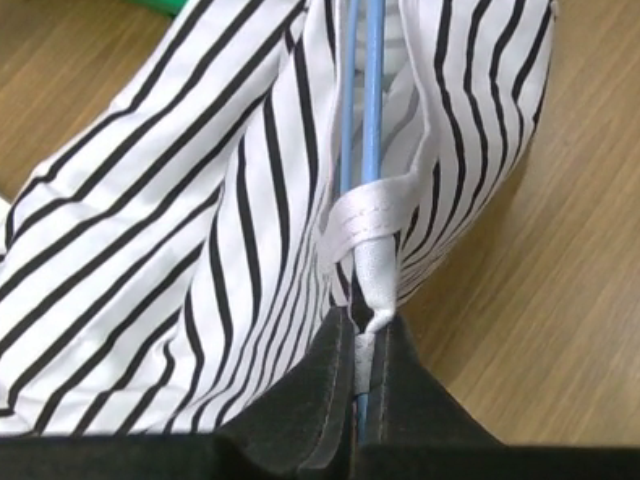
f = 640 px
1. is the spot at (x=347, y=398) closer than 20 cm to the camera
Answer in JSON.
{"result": true}
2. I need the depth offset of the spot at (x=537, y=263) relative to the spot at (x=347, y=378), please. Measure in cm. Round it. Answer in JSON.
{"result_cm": 24}
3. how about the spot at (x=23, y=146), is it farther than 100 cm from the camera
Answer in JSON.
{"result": false}
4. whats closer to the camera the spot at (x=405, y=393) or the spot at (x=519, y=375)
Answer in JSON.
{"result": "spot at (x=405, y=393)"}
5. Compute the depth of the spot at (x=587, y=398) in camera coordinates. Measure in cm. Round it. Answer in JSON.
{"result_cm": 32}
